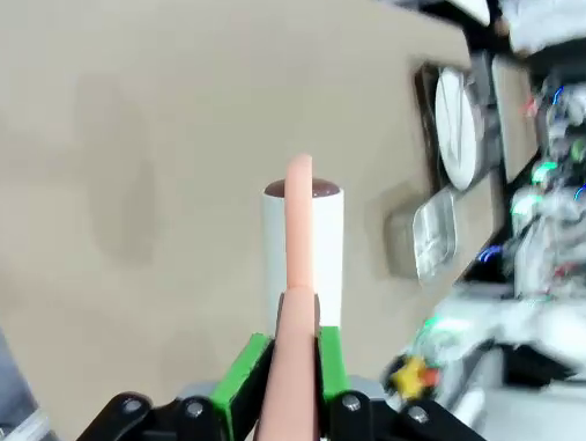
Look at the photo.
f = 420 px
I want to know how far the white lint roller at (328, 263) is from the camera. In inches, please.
7.8 in.
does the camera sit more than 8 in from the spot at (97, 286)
Yep.
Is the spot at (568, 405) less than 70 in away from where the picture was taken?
Nope.
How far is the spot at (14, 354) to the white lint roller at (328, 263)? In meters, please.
0.243 m.
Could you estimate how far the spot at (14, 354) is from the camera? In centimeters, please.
25.2 cm.
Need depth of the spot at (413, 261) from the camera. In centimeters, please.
61.2 cm.
